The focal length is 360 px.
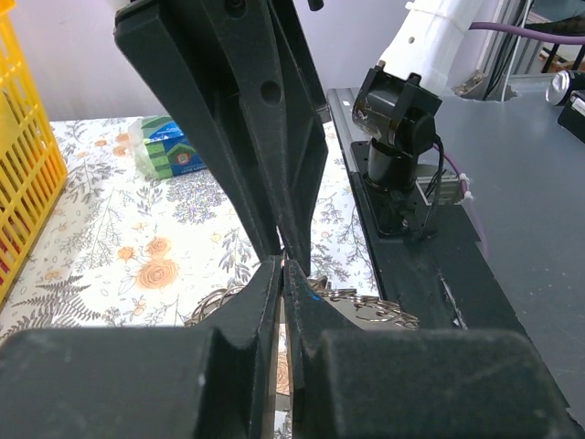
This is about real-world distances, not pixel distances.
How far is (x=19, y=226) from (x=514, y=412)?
0.486 m

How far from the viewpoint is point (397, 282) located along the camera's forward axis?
375mm

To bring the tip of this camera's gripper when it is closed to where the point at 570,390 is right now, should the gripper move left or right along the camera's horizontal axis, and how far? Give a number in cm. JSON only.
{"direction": "right", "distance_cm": 2.6}

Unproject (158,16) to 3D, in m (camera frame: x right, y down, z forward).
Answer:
(-0.046, -0.075, 0.128)

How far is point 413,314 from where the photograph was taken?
34.7 cm

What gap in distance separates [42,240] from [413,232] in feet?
1.471

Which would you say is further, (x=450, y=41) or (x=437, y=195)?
(x=437, y=195)

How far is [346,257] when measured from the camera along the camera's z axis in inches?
15.76

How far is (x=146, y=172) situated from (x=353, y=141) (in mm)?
320

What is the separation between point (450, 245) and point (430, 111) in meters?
0.151

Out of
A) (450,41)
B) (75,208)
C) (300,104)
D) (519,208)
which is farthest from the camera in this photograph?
(75,208)

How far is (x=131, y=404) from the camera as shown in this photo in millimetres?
29

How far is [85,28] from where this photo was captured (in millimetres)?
588

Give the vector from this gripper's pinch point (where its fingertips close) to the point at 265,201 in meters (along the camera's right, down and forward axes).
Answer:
(-0.008, -0.028, 0.021)

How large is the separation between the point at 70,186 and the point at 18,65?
0.550 ft

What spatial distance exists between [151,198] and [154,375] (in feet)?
1.607

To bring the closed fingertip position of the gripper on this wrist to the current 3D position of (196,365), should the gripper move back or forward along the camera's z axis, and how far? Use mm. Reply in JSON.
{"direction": "back", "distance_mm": 113}

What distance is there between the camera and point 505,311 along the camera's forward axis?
1.126 ft

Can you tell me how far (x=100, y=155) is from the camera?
0.572m

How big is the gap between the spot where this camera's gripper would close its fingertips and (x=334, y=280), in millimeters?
239

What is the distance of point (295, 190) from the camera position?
16.3cm

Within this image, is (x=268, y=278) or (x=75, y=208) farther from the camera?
(x=75, y=208)

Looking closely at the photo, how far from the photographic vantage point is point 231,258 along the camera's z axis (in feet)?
1.332

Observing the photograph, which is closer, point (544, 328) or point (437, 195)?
point (544, 328)

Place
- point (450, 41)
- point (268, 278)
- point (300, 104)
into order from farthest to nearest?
point (450, 41)
point (300, 104)
point (268, 278)

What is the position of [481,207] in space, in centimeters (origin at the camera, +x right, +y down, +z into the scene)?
(24.8, -2.0, 45.1)

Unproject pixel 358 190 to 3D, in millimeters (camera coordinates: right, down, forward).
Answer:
(99, -43, 482)
